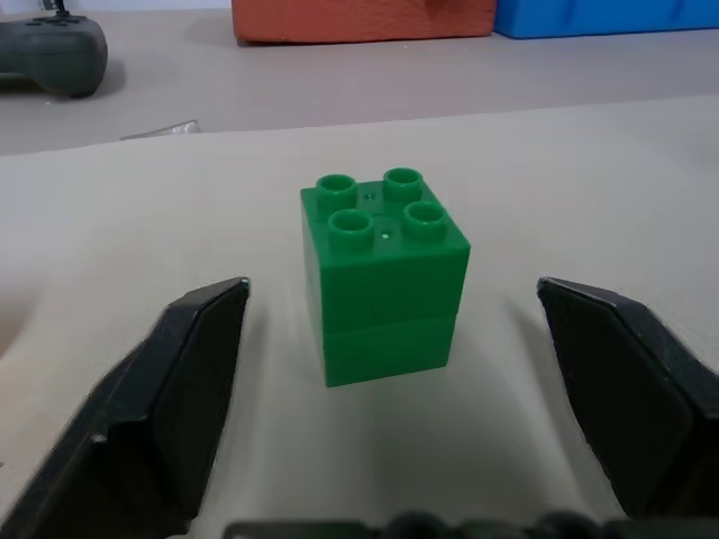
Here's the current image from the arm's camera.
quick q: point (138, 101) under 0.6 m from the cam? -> yes
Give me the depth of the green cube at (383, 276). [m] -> Looks like 0.089 m.
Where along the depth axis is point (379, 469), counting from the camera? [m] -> Its depth is about 0.091 m.
